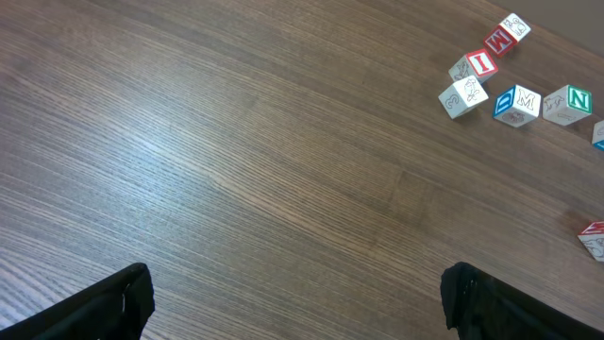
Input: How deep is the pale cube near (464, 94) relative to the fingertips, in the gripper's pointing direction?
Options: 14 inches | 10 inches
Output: 10 inches
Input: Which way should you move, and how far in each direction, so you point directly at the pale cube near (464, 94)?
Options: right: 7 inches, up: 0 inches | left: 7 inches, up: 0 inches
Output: right: 7 inches, up: 0 inches
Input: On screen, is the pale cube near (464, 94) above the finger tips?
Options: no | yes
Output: yes
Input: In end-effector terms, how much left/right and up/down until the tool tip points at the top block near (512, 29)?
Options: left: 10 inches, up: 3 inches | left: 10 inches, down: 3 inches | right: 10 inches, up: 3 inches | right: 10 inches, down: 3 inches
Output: right: 10 inches, up: 3 inches
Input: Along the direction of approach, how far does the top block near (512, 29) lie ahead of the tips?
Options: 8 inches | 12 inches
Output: 12 inches
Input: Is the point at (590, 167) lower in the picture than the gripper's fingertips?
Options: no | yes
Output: no
